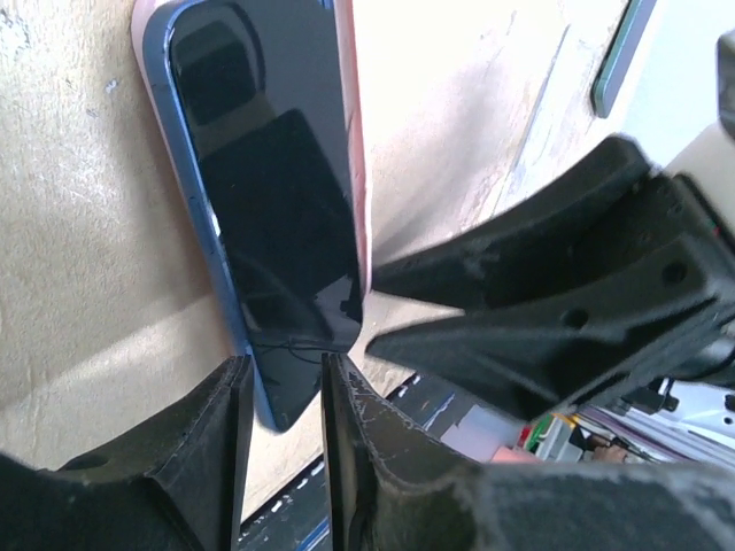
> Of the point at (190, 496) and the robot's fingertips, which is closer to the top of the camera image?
The robot's fingertips.
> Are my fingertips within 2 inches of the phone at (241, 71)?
No.
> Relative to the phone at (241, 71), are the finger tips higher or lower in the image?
Lower.
